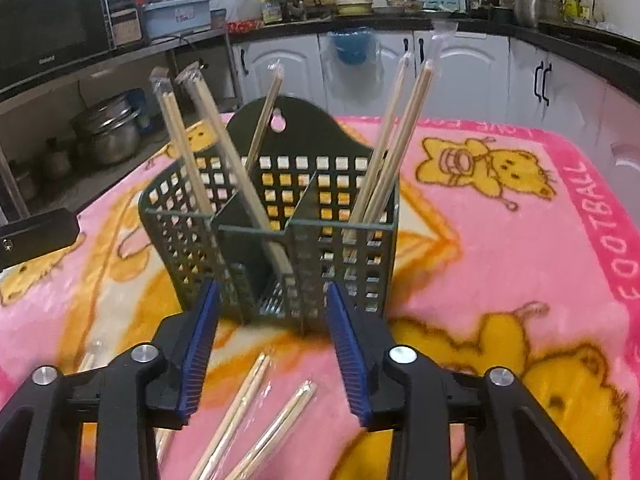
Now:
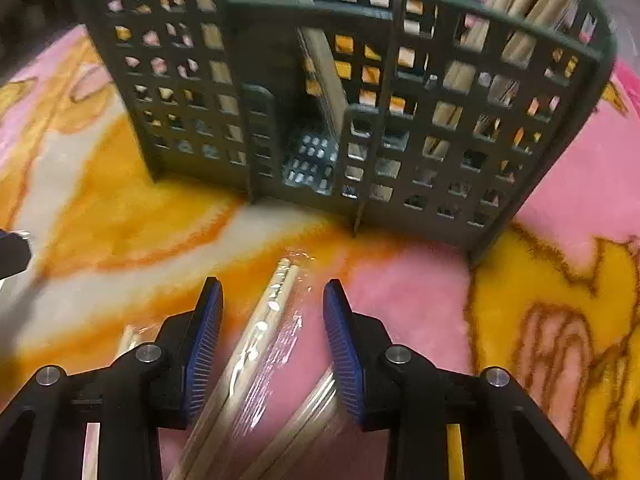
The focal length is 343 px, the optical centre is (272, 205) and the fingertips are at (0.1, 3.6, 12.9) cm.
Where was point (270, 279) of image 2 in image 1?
[253, 365]
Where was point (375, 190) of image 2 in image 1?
[308, 311]
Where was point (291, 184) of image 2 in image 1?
[263, 313]
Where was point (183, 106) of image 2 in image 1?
[201, 273]
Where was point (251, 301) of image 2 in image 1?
[242, 377]
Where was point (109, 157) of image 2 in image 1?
[154, 299]
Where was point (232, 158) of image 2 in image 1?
[231, 300]
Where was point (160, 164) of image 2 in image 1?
[188, 304]
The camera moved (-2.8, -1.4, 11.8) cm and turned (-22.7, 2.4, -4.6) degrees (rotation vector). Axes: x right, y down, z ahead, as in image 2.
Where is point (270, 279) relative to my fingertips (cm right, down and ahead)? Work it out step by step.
Match in image 1: (253, 365)
Lens distortion: too large to triangulate
Depth by eye ≈ 13.9 cm
Right of the camera = (x - centre x) × depth / focal length = (270 - 272) × 13.9 / 343 = -0.1 cm
Down from the camera = (y - centre y) × depth / focal length = (279 - 205) × 13.9 / 343 = 3.0 cm
Offset = (right, down, depth) - fingertips = (-0.1, 3.0, 13.9) - (0.1, 3.6, 12.9) = (-0.2, -0.6, 1.0) cm
Is that point where the fingertips would close? maybe
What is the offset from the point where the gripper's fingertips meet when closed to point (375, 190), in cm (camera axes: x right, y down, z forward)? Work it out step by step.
Match in image 1: (308, 311)
Lens distortion: small
Without the rotation = (308, 311) rotated by (22.7, -2.4, 4.6) degrees = (289, 174)
Parallax in x = 289 - 375 = -86 px
Pixels from centre = 289 - 272 = 17 px
Depth = (focal length × move right - pixels from centre × move ahead) / parallax = (343 × (-2.8) - 17 × 11.8) / (-86) = (-960.4 - 200.6) / (-86) = -1161 / (-86) = 13.5 cm
Right of the camera = (x - centre x) × depth / focal length = (375 - 272) × 13.5 / 343 = 4.1 cm
Down from the camera = (y - centre y) × depth / focal length = (190 - 205) × 13.5 / 343 = -0.6 cm
Offset = (right, down, depth) - fingertips = (4.1, -0.6, 13.5) - (0.1, 3.6, 12.9) = (4.0, -4.2, 0.6) cm
Is that point where the fingertips would close? no
